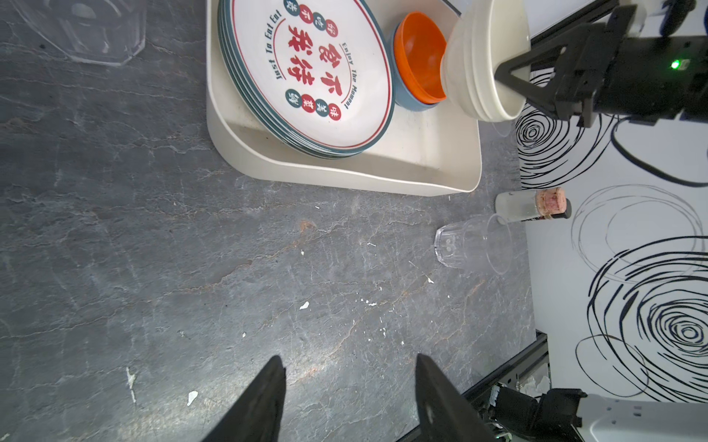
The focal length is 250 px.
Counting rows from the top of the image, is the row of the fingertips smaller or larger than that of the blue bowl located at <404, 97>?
Larger.

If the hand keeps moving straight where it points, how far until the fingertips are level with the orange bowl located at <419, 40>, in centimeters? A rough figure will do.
Roughly 37 centimeters.

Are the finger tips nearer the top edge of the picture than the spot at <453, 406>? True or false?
True.

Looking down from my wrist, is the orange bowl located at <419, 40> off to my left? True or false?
false

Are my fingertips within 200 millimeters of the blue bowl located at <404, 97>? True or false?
false

